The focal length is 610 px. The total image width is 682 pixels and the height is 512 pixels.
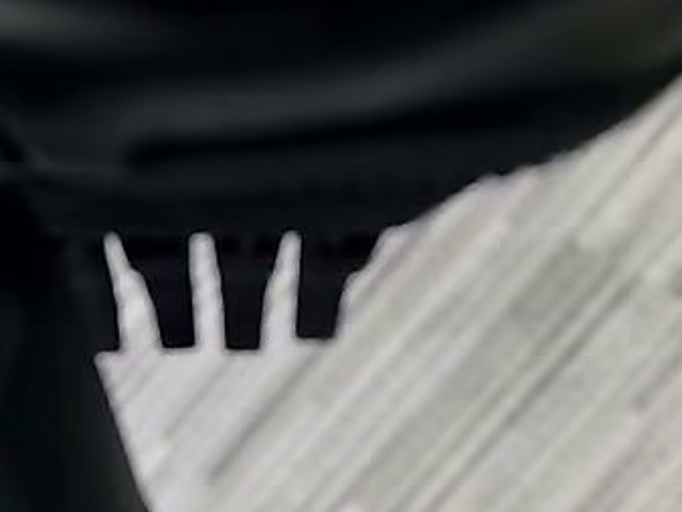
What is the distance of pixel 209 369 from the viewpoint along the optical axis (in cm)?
69.4

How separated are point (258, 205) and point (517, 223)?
679 mm

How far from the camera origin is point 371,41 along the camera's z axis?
5.2cm

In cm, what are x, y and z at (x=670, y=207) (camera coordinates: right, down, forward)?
(33.5, -4.5, 71.1)

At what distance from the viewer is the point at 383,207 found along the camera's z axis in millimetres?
70

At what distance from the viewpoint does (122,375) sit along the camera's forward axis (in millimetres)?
707

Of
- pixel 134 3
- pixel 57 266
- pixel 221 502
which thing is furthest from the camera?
pixel 221 502

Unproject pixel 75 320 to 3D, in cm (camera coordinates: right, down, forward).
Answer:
(-3.2, 0.8, 6.9)

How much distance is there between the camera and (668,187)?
718mm

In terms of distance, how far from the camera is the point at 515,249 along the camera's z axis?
0.706 meters

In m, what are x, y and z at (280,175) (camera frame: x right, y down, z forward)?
(-0.006, -0.008, 0.061)

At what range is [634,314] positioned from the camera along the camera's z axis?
678 mm

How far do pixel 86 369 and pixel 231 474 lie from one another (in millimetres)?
638

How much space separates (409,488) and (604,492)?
18.6cm

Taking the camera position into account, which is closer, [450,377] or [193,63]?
[193,63]

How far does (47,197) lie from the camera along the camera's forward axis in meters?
0.059

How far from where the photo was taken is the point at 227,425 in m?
0.671

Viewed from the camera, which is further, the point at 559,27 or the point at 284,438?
the point at 284,438

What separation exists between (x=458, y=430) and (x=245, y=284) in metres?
0.566

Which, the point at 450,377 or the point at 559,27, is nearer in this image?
the point at 559,27

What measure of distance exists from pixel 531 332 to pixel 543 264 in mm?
77

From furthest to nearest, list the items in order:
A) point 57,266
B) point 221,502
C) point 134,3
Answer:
point 221,502, point 57,266, point 134,3

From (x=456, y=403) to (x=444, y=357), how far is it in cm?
5.2
